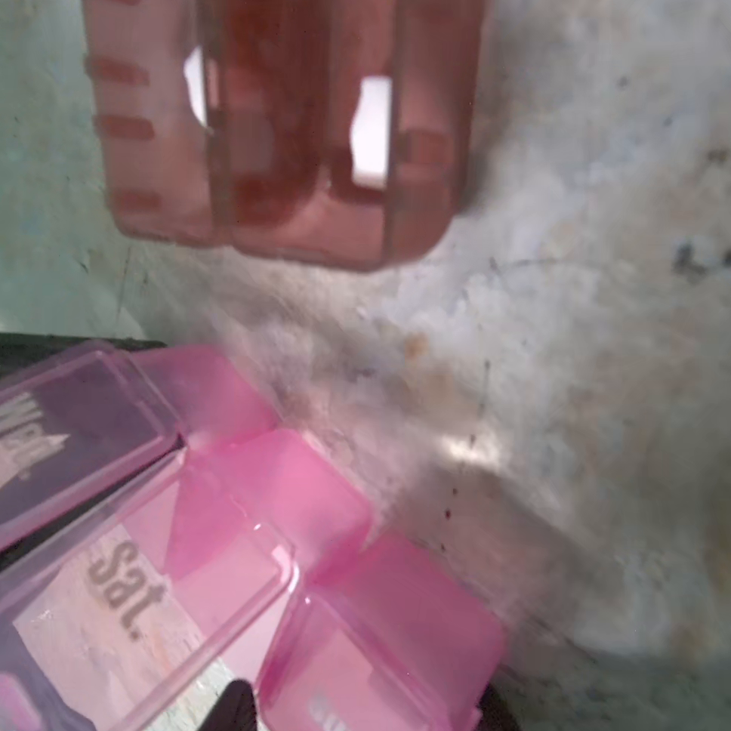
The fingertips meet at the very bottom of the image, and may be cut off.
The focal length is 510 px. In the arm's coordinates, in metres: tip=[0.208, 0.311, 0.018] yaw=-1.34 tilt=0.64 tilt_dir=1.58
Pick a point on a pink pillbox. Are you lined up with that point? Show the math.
Pink pillbox: at (259, 519)
Spot straight below the gripper: (347, 707)
Offset right in the image: about -0.017 m
Offset up in the image: about 0.034 m
Image right, in the arm's axes = (cos(yaw), sin(yaw)) = (cos(-1.34), sin(-1.34)) = (0.229, -0.973)
Image up, in the arm's axes = (-sin(yaw), cos(yaw)) = (0.973, 0.229)
Move = offset right * image right + offset up * image up = -0.017 * (0.229, -0.973) + 0.034 * (0.973, 0.229) = (0.029, 0.024) m
Target = tip + move = (0.208, 0.311) + (0.029, 0.024) = (0.237, 0.335) m
Distance to move = sqrt(0.029^2 + 0.024^2) = 0.038 m
Lined up (within 0.02 m)? 0.038 >= 0.02, so no
